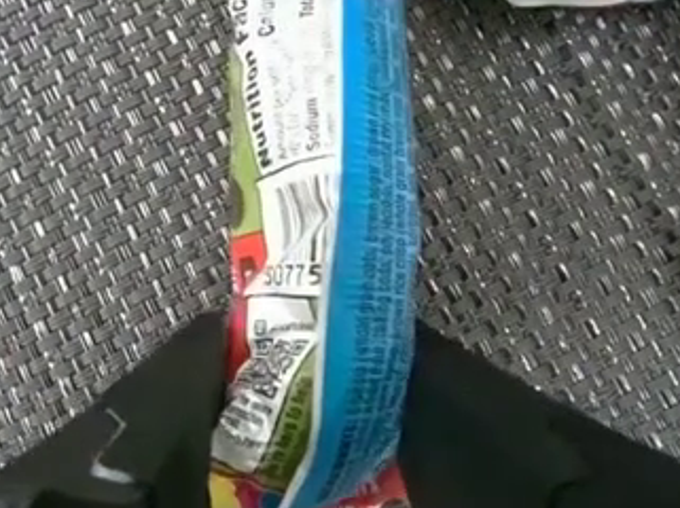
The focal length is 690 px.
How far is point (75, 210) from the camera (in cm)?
11.9
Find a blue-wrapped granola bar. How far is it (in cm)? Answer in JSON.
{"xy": [327, 155], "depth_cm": 8.5}
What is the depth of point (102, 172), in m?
0.12
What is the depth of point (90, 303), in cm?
11.7
